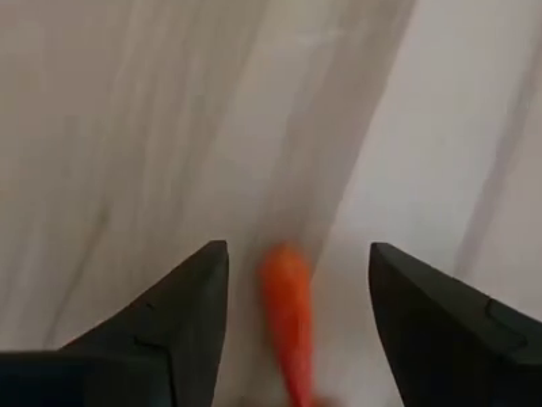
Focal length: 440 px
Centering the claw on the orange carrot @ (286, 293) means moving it 0.003 m left and 0.020 m down.
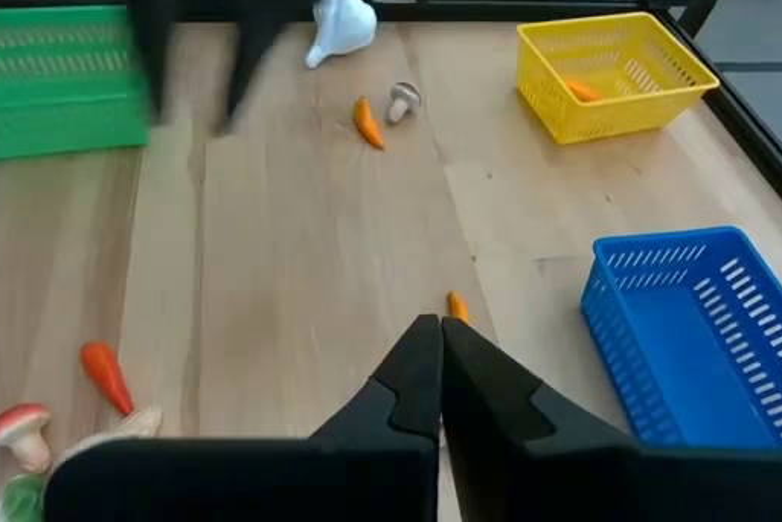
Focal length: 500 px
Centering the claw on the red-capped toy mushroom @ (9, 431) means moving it 0.201 m left and 0.112 m down.
